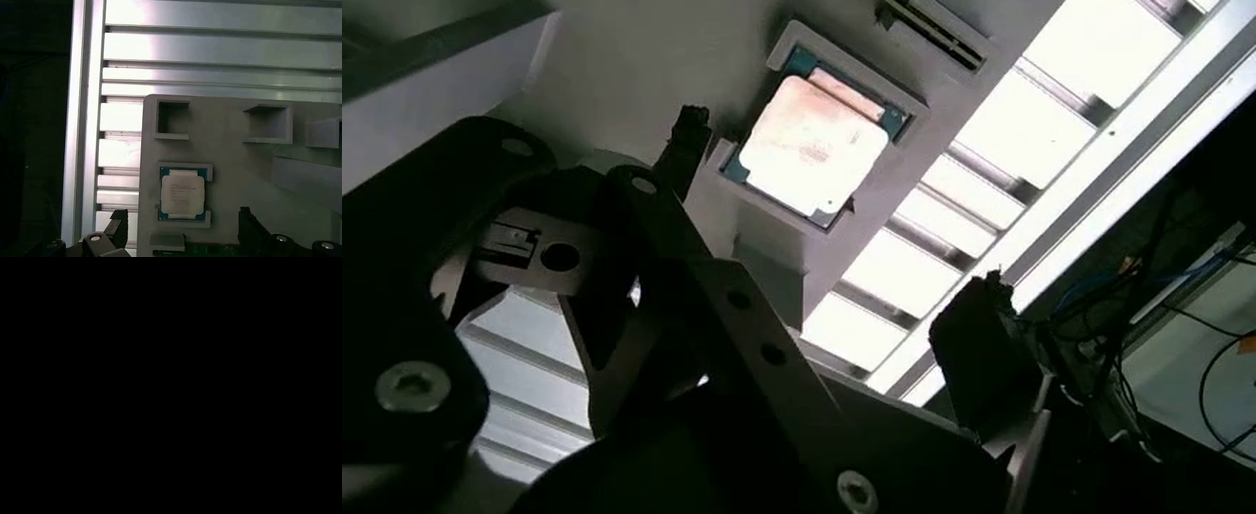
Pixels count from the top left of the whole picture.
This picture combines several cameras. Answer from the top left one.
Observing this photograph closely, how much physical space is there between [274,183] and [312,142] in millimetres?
58

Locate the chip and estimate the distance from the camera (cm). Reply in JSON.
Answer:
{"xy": [181, 193], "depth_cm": 21.1}

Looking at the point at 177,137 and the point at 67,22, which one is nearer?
the point at 177,137

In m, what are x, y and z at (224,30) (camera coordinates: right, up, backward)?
(0.062, 0.113, -0.238)

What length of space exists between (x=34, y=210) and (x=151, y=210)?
3.648 feet

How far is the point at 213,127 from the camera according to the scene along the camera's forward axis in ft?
0.75

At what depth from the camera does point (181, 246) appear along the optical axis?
0.20 m

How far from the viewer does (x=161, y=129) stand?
219mm

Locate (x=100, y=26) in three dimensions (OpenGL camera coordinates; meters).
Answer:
(-0.078, 0.117, -0.238)

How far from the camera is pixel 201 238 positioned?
224 mm

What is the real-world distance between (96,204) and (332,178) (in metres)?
0.22

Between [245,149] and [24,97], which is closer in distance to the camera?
[245,149]

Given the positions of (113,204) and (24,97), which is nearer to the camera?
(113,204)

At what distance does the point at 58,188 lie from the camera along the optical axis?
1061 mm

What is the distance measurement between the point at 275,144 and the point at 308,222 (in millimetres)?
91

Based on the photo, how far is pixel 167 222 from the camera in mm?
213

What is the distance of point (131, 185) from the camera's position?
23.3cm

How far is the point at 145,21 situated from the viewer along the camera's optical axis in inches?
9.38
